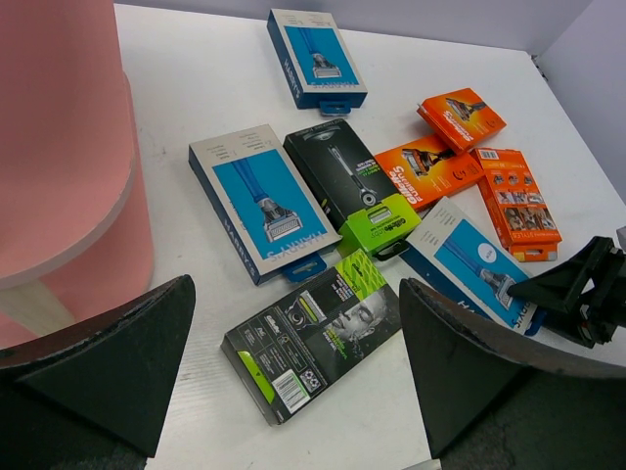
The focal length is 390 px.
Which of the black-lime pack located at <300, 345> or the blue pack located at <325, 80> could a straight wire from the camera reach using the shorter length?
the black-lime pack
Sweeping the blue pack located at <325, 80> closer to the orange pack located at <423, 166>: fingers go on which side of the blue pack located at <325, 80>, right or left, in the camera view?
left
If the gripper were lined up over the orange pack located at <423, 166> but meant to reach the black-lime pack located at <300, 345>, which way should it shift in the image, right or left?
left
